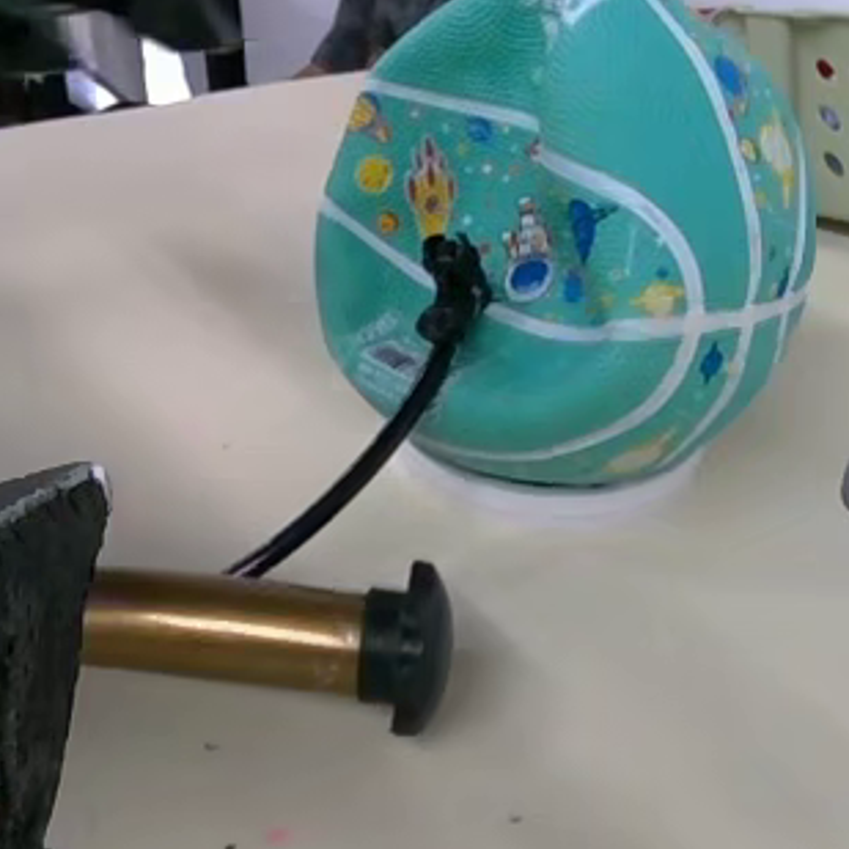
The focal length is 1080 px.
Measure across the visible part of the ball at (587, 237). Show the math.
True size ≈ 16.6 cm
Edge pixels: (344, 140), (798, 322)
Apparent size = √((798 − 344)² + (322 − 140)²) = 489 px
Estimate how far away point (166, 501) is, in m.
0.381
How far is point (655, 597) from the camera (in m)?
0.324
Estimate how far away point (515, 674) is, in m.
0.300
